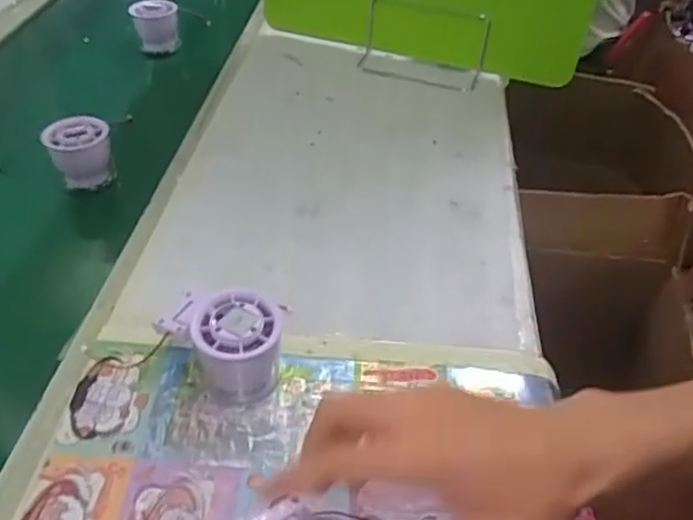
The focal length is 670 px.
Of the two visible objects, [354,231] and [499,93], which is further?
[499,93]

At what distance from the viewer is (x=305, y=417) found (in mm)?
444

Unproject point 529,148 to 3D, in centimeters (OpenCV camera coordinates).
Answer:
(33.7, -20.5, 123.1)

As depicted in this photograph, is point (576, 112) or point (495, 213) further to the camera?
point (576, 112)

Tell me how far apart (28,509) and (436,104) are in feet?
1.833

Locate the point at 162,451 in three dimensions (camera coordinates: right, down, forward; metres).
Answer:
(-0.116, 0.121, 0.421)

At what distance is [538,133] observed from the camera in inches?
47.39

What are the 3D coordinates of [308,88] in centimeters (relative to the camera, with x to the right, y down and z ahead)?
(-4.4, -19.7, 76.8)

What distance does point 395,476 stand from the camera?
304 mm

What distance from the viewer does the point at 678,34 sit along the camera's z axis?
140.4 cm

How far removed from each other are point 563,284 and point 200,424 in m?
0.621

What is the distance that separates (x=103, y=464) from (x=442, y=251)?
0.332 meters

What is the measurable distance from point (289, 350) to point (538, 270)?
1.723 feet

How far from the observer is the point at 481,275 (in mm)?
584

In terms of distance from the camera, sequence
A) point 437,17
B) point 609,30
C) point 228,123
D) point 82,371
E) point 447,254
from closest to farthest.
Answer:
point 82,371
point 447,254
point 228,123
point 437,17
point 609,30

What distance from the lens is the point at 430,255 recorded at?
0.604 m

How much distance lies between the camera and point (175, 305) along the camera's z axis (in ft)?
1.998

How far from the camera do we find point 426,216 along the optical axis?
24.42 inches

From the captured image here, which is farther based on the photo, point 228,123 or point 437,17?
point 437,17

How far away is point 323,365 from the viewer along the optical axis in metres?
0.477

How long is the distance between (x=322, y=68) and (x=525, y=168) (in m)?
0.602

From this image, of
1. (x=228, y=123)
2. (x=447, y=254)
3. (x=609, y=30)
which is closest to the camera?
(x=447, y=254)

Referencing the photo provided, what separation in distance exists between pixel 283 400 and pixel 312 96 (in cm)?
41.1
